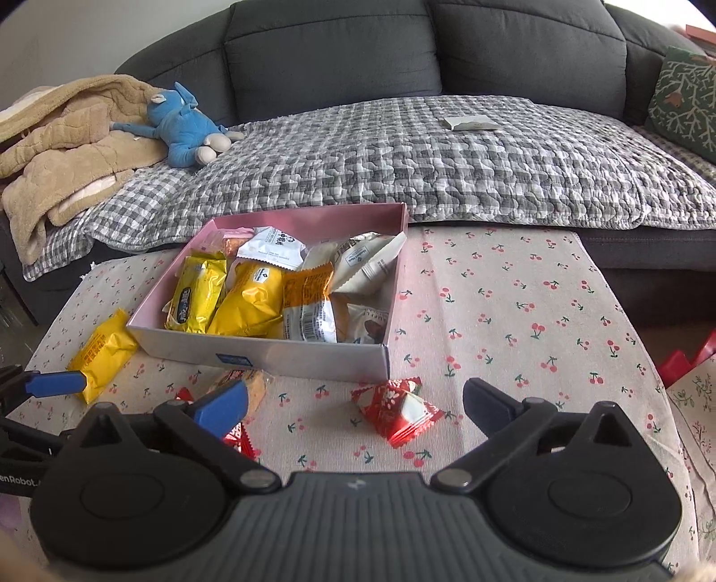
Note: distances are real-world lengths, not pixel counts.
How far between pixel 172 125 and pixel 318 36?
437 millimetres

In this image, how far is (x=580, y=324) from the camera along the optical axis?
0.251 meters

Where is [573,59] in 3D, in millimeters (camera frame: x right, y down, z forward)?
(577, -649, 553)

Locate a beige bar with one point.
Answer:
[253,383]

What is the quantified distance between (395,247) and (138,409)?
0.286 m

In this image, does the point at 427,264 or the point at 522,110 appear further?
the point at 522,110

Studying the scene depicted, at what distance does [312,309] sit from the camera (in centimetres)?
24.7

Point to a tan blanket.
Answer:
(67,148)

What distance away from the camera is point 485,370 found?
240 mm

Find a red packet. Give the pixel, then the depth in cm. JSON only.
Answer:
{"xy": [396, 410], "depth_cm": 19.2}

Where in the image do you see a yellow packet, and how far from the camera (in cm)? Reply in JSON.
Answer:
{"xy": [103, 352], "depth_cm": 27.1}

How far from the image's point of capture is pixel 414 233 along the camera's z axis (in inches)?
15.01

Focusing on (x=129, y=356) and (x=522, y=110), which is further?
(x=522, y=110)

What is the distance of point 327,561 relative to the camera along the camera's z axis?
0.116 feet

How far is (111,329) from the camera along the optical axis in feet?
0.936

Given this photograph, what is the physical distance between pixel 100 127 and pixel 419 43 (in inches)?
34.81

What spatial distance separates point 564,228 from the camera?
362 millimetres

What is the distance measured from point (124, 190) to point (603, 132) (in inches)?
39.43

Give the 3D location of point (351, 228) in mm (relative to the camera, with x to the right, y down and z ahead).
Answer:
(-4, -88, 379)

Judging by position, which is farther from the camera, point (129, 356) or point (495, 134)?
point (495, 134)

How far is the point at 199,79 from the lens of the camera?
2.422 feet
